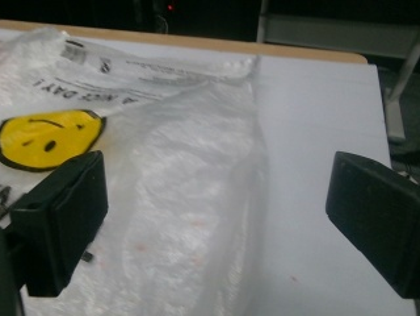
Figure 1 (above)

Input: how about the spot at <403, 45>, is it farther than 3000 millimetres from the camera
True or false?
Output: false
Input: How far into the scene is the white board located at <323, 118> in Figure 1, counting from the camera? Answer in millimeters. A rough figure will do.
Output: 279 millimetres
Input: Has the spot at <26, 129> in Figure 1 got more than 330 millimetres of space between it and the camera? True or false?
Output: false
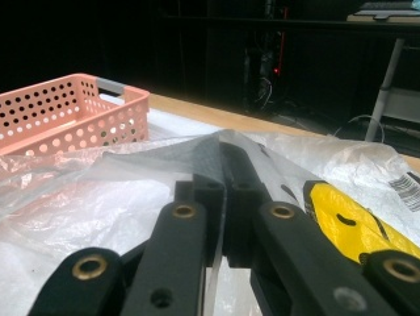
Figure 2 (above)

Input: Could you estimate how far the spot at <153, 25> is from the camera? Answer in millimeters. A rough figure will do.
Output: 1316 millimetres
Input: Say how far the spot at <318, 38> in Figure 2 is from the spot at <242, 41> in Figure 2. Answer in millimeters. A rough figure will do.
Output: 439 millimetres
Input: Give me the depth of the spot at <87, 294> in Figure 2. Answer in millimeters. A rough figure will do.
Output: 49 millimetres
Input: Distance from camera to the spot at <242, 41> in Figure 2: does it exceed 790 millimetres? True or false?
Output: true
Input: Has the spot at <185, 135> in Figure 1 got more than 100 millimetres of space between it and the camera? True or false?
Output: true
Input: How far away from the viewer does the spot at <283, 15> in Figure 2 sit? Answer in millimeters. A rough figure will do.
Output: 1712 millimetres
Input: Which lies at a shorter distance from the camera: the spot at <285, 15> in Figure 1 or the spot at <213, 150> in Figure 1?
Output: the spot at <213, 150> in Figure 1
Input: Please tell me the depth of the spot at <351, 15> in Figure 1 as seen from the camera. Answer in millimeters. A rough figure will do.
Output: 1379 millimetres
